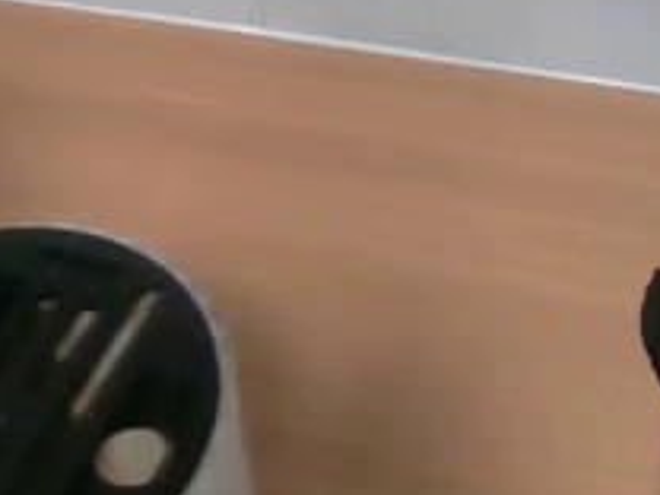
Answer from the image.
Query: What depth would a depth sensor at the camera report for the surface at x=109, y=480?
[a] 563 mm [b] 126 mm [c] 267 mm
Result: [c]
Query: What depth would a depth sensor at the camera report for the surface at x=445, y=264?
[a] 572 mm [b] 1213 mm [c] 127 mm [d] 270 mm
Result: [a]
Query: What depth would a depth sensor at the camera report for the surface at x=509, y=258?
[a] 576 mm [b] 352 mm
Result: [a]
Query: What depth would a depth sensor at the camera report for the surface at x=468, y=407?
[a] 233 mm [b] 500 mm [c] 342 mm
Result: [b]
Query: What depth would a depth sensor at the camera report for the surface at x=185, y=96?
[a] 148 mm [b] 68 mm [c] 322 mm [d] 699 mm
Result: [d]
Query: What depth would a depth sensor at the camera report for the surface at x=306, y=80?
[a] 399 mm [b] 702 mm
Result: [b]
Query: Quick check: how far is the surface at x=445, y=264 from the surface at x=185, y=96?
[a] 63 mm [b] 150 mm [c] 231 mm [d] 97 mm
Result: [c]
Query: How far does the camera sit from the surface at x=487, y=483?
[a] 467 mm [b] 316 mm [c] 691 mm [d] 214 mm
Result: [a]
